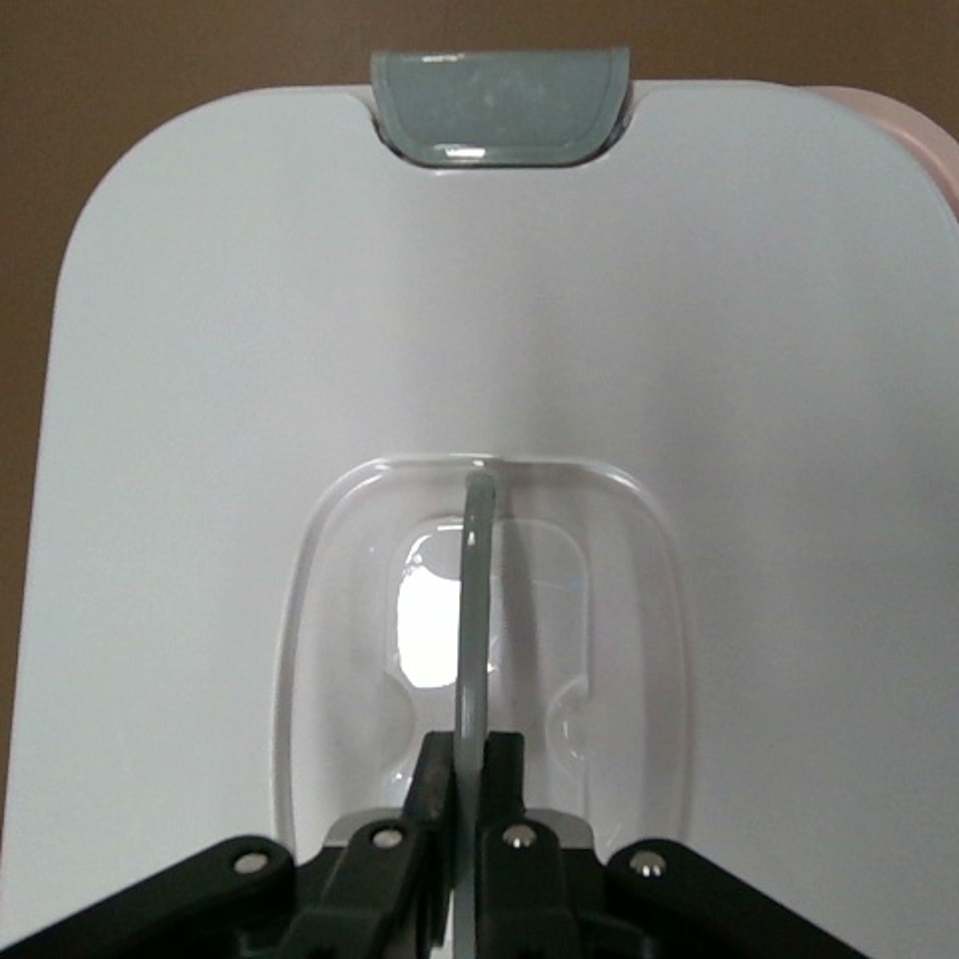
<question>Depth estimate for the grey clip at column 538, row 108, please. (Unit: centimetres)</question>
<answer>18.2</answer>
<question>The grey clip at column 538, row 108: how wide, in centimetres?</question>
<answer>2.6</answer>
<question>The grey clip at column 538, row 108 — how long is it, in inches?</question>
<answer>2.3</answer>
